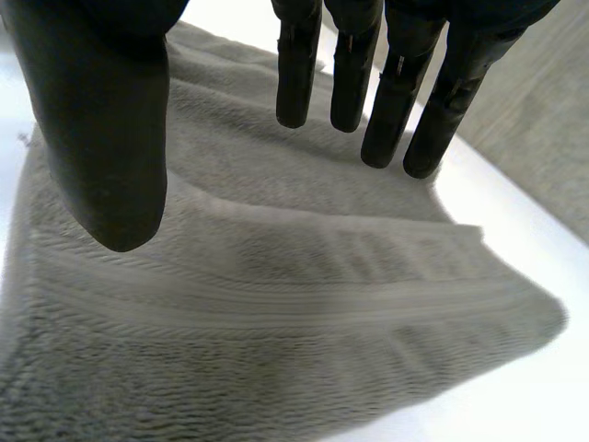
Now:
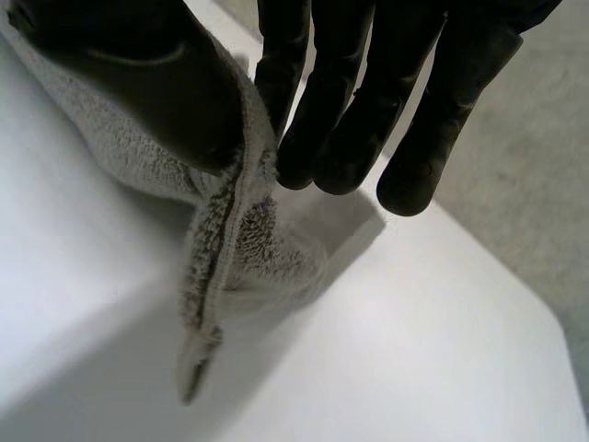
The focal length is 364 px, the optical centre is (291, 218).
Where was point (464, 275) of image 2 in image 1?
out of view
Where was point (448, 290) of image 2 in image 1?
out of view
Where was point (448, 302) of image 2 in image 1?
out of view
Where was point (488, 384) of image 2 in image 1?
out of view
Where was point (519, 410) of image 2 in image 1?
out of view
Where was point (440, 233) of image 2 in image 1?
out of view
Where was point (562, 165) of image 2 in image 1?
out of view
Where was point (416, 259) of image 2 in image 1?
out of view
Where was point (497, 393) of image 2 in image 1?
out of view
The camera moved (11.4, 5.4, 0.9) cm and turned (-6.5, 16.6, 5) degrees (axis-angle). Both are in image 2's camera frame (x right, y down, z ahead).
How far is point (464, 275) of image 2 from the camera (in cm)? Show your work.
Match in image 1: out of view, so can't triangulate
Estimated depth ~ 53.0 cm
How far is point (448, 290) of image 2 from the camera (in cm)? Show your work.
Match in image 1: out of view, so can't triangulate
Estimated depth ~ 47.9 cm
